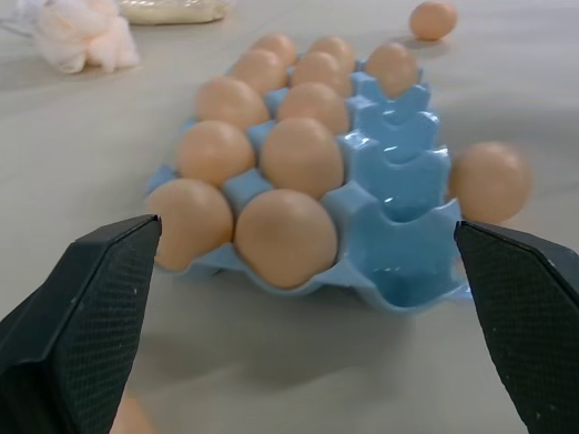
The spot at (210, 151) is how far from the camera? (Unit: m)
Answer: 0.209
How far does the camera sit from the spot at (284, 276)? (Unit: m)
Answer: 0.169
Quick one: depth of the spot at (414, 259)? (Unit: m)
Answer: 0.190
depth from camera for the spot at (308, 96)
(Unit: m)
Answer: 0.239
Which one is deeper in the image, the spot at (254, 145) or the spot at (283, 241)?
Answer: spot at (254, 145)
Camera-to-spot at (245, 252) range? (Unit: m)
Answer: 0.171
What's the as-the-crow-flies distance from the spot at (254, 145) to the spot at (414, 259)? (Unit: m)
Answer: 0.096
